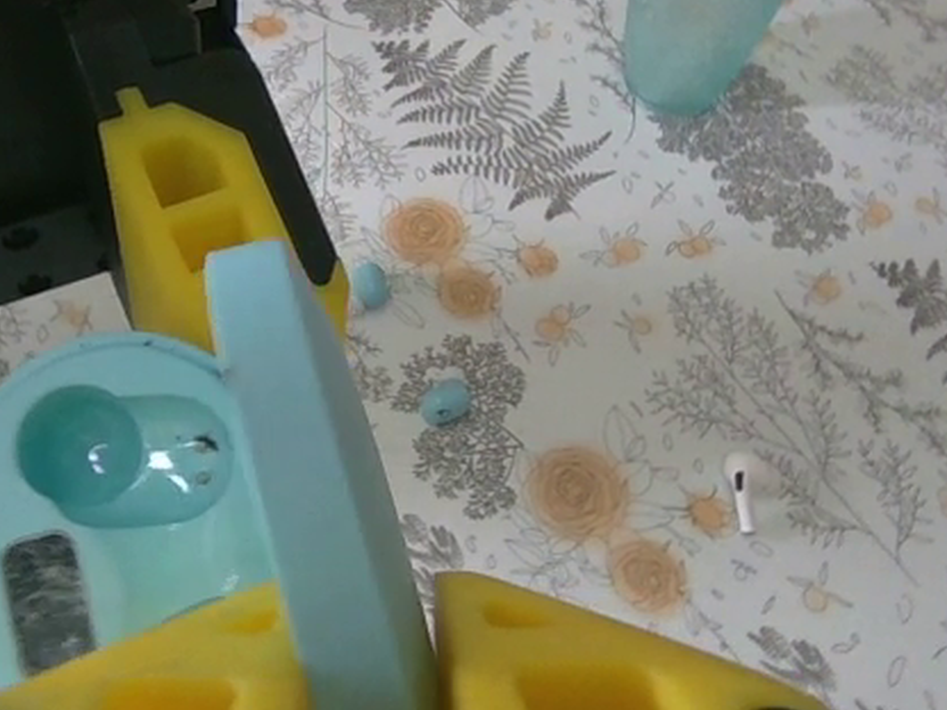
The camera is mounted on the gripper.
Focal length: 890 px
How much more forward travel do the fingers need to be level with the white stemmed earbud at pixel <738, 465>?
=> 22.6cm
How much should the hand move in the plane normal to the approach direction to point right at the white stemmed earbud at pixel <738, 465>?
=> Right 15.2cm, down 15.2cm
